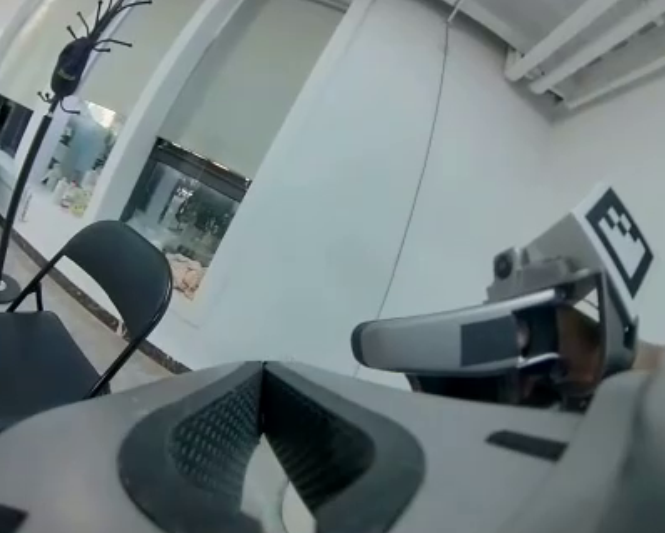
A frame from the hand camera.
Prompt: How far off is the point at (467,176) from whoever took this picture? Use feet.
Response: Somewhere near 4 ft.

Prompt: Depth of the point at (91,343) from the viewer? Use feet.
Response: 3 ft.

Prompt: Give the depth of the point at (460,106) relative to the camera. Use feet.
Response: I'd say 4 ft.

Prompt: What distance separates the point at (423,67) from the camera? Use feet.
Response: 4 ft.

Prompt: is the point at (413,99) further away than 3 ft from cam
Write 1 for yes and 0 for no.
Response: 1

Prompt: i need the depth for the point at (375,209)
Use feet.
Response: Close to 4 ft.

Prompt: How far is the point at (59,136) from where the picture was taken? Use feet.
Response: About 3 ft from the camera.

